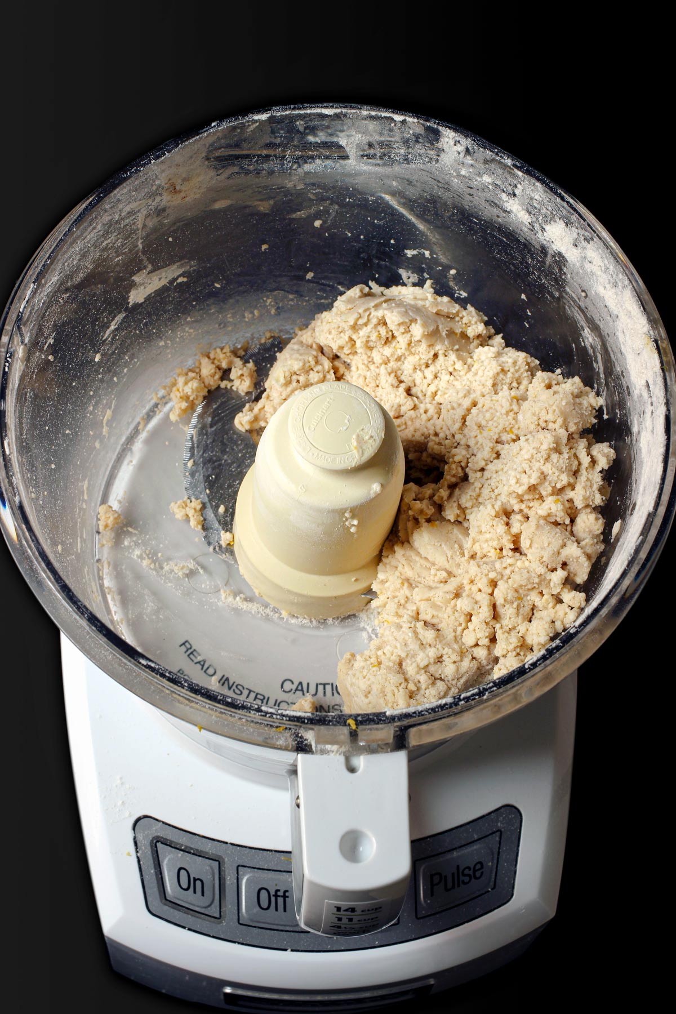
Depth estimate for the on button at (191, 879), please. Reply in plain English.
Along the camera's viewing axis, the on button at (191, 879) is 56 centimeters out.
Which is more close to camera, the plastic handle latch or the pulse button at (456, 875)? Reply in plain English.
Of the plastic handle latch and the pulse button at (456, 875), the one in front from the camera's view is the plastic handle latch.
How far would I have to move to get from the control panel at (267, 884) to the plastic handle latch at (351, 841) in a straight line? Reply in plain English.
Between the control panel at (267, 884) and the plastic handle latch at (351, 841), the distance is 9 centimeters.
